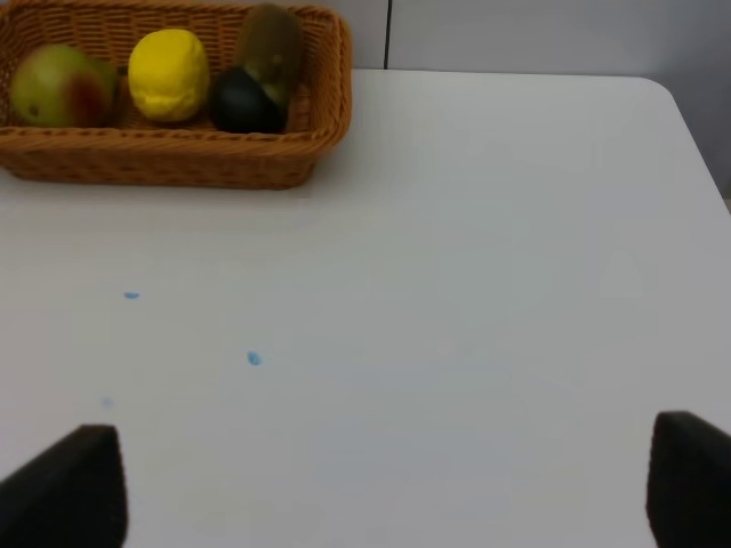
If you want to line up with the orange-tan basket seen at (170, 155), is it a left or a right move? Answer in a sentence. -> Compared with the jaws, the orange-tan basket seen at (170, 155) is off to the left.
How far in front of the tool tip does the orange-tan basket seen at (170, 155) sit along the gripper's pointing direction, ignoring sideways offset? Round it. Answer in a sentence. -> Projected onto the approach axis, the distance from the fingertips to the orange-tan basket seen at (170, 155) comes to 40 centimetres.
